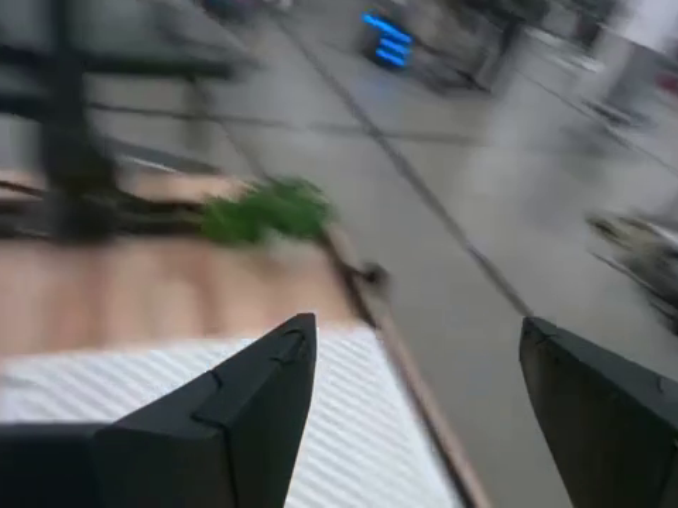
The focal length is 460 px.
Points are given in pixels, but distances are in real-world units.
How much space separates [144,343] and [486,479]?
4.352 feet

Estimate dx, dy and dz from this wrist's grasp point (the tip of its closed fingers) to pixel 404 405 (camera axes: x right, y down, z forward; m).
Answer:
(0.042, 0.124, 0.315)

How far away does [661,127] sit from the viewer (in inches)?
174.35

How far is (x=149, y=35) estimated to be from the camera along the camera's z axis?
100.4 centimetres

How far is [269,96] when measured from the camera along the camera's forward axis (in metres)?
3.645

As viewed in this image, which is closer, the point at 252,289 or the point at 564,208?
the point at 252,289

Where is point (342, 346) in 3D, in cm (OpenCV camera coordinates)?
(0.4, 9.4, 46.4)

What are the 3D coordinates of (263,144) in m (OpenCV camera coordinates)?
(-0.487, -0.714, 3.027)

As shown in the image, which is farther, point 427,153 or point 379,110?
point 379,110

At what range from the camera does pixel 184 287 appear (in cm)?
67.1

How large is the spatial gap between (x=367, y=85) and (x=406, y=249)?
2575 mm

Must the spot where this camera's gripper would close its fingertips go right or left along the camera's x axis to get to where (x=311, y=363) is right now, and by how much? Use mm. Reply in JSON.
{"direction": "left", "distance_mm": 26}

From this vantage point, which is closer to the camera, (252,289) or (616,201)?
(252,289)

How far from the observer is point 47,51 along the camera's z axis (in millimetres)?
578

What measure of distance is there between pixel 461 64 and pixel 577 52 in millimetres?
1536

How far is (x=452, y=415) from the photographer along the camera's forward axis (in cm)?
166.0

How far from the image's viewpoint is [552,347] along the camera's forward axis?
0.085 metres

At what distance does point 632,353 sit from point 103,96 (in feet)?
11.082

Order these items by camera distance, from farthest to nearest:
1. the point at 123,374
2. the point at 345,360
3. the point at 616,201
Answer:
the point at 616,201, the point at 345,360, the point at 123,374

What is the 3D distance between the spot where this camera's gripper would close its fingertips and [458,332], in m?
2.016

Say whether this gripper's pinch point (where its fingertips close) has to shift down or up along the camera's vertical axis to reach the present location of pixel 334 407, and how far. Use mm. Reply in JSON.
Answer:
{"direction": "down", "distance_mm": 117}

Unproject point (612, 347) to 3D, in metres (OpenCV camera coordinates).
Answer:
(1.374, 0.473, 2.175)

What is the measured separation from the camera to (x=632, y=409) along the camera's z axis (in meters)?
0.062

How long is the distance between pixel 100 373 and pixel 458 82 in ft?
17.558

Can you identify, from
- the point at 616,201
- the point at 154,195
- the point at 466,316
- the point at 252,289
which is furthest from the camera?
the point at 616,201

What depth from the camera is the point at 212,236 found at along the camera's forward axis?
2.390 ft

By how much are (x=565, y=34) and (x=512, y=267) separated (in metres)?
4.209
